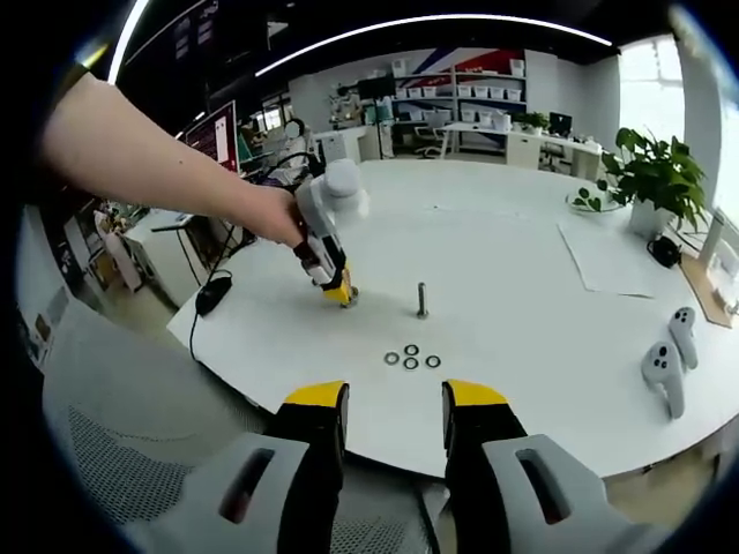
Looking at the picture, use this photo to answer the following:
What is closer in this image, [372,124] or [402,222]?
[402,222]

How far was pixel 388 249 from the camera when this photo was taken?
49.9cm

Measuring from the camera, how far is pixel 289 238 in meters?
0.262

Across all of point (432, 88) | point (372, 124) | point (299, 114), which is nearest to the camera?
point (372, 124)

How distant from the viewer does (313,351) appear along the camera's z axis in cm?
32.3

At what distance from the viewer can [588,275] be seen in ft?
1.175

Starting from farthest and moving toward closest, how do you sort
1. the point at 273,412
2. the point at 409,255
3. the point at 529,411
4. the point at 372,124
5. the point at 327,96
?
1. the point at 327,96
2. the point at 372,124
3. the point at 409,255
4. the point at 273,412
5. the point at 529,411

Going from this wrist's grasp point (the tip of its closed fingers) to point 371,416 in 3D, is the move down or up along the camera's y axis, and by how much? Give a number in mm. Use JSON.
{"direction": "down", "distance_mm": 101}

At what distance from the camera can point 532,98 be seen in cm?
331.0

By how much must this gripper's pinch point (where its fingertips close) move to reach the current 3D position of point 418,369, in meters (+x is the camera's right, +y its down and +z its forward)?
(0.029, 0.059, 0.156)

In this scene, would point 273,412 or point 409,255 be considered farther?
point 409,255

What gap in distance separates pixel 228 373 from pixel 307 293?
0.201 metres

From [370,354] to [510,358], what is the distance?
18.5 cm

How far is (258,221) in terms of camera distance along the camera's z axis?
9.25 inches

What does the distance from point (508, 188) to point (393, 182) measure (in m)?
0.414

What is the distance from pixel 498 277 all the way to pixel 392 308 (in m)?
0.192

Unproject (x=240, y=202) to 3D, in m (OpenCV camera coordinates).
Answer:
(-0.152, -0.078, 0.215)

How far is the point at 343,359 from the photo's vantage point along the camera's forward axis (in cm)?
30.8

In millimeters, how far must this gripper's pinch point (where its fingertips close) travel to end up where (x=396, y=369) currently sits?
172

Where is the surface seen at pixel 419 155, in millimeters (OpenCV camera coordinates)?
(686, -2478, 4497)

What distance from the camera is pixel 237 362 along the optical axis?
314mm

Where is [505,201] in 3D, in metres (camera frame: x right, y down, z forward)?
(0.352, -0.224, 0.636)

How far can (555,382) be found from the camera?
22.9 cm

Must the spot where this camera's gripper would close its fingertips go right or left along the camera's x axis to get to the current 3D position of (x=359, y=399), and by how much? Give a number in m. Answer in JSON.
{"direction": "left", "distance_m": 0.042}

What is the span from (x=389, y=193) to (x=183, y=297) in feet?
6.791

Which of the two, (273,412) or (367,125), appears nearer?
(273,412)

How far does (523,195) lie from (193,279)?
7.935 feet
